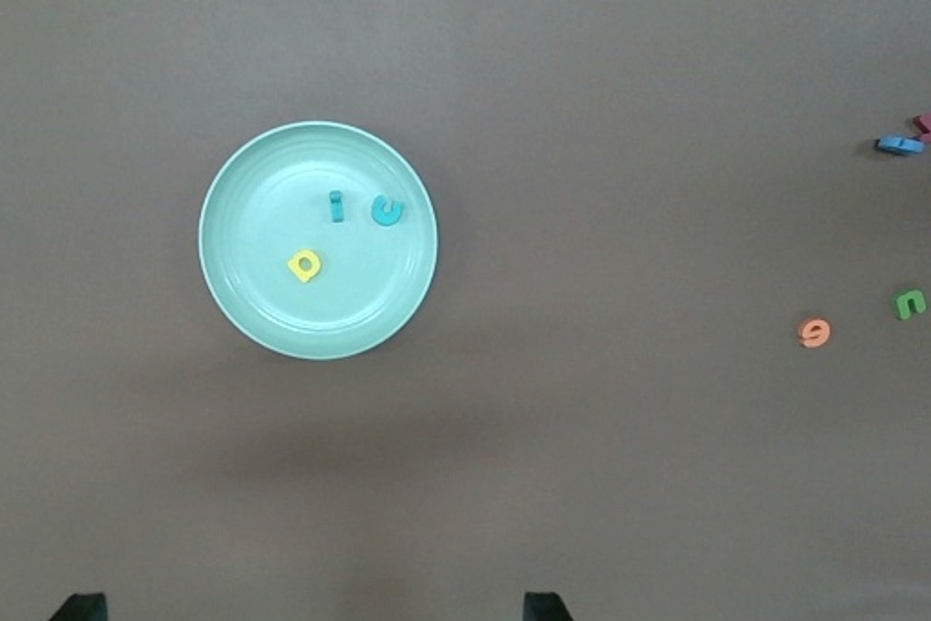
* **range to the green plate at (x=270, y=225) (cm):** 59.8
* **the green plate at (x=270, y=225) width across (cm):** 19.7
